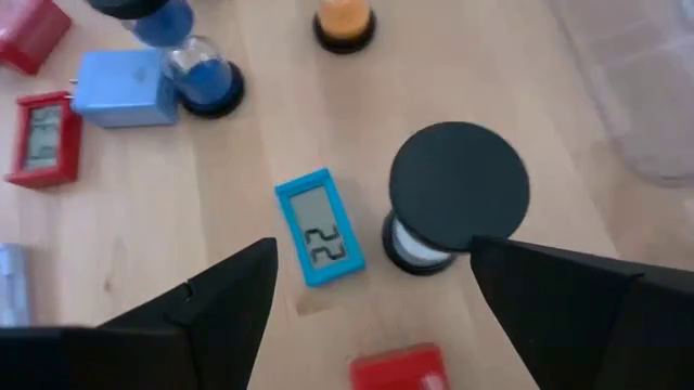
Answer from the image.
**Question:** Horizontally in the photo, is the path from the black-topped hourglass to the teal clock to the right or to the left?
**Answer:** Left

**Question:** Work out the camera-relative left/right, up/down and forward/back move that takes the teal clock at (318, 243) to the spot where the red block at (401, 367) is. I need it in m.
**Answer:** Right by 0.043 m, down by 0.055 m, back by 0.034 m

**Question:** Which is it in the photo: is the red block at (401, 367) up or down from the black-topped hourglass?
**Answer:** Down

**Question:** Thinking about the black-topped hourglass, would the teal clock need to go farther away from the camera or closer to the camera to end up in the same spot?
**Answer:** Closer

